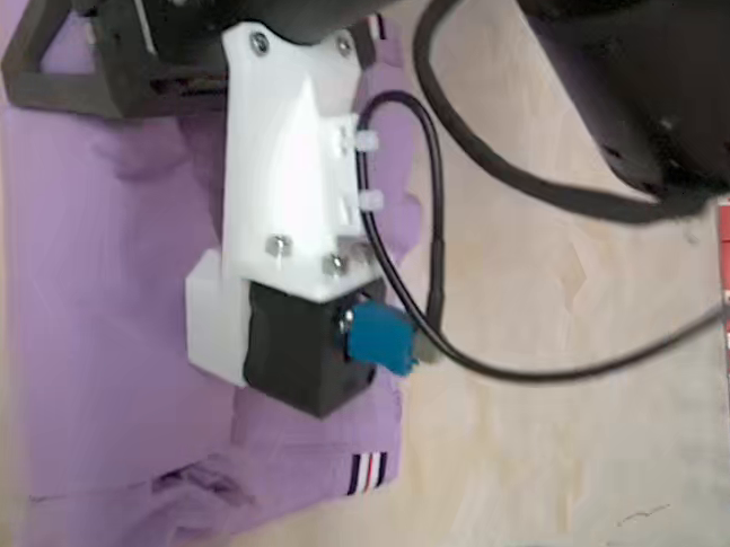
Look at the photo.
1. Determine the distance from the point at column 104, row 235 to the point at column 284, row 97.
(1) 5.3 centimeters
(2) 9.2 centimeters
2
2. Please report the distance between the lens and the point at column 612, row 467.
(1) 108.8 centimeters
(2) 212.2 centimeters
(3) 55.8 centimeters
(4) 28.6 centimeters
3
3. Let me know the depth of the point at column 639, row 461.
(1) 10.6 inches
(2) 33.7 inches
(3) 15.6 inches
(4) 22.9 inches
4
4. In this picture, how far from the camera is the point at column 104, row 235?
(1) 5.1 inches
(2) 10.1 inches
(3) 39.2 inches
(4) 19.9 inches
2
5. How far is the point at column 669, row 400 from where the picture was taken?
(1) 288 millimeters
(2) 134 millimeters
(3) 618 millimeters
3
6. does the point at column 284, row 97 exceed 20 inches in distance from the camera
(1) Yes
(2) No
2
